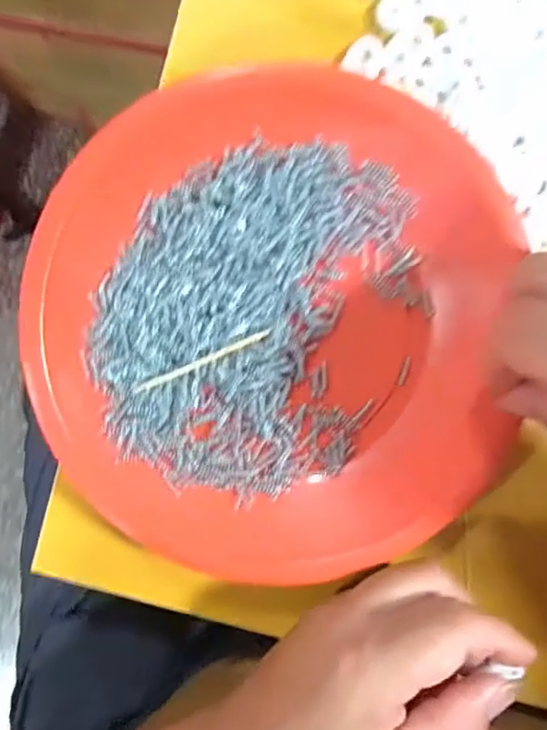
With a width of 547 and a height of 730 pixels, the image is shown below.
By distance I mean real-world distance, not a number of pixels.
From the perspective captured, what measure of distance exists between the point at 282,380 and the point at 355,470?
5.1 cm

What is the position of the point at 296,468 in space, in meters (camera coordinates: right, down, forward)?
(0.010, 0.045, 0.238)

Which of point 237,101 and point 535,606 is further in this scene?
point 535,606

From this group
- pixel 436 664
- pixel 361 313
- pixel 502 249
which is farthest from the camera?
pixel 361 313

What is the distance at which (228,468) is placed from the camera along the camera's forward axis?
0.235 m

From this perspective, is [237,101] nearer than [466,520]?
Yes

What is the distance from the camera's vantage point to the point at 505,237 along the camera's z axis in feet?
0.685

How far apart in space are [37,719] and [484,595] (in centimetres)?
26.0

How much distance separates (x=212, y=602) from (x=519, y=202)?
0.213 meters

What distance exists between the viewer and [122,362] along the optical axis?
0.736ft

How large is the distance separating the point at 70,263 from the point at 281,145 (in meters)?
0.096

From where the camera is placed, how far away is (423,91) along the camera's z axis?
22.6 cm

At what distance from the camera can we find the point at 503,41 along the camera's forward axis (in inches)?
8.83

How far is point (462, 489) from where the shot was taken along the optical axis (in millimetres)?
223

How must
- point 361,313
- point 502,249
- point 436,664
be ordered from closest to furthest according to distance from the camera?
point 436,664 < point 502,249 < point 361,313

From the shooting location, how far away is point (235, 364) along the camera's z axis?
22.7 centimetres

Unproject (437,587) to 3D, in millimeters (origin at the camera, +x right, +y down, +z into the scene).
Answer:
(62, 83, 207)

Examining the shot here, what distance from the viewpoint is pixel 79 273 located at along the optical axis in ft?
0.708

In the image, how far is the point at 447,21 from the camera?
0.735 feet

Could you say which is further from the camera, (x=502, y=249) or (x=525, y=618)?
(x=525, y=618)

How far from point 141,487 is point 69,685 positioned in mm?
173

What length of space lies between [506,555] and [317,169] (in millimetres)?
189

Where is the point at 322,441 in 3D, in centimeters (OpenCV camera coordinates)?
(2.1, 3.3, 23.7)
